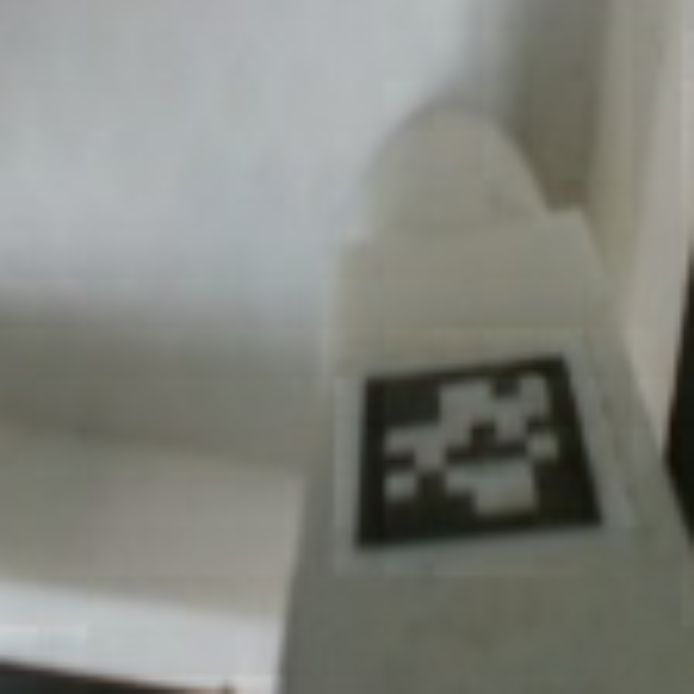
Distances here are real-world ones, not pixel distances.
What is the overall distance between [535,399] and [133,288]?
0.077m

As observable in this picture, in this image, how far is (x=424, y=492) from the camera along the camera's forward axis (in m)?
0.086

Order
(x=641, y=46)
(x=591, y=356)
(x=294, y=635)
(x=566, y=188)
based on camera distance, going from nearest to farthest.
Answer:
(x=294, y=635) < (x=591, y=356) < (x=641, y=46) < (x=566, y=188)

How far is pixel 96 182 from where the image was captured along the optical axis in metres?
0.146

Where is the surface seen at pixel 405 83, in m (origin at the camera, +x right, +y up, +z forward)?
(0.009, 0.022, 0.142)

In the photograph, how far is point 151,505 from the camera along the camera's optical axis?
0.149 m

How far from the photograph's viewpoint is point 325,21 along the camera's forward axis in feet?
0.462

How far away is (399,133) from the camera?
0.144m

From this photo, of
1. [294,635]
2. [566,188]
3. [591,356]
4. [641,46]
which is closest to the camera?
[294,635]

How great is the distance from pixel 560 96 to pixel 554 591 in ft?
0.249

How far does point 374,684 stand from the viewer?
71mm

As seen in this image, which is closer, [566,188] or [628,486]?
[628,486]

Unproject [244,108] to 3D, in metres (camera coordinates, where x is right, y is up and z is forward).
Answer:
(-0.015, 0.020, 0.144)

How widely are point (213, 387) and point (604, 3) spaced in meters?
0.067

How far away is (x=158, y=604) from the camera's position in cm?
13.9

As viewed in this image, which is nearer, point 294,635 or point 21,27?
point 294,635

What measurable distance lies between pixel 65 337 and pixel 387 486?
8.0cm

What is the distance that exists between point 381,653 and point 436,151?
0.247 feet

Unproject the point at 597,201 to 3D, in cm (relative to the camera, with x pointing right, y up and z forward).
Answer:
(3.7, 1.2, 14.2)

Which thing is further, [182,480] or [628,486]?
[182,480]

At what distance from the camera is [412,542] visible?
0.082 metres

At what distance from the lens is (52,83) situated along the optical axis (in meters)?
0.143

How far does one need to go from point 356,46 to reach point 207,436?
1.66 inches
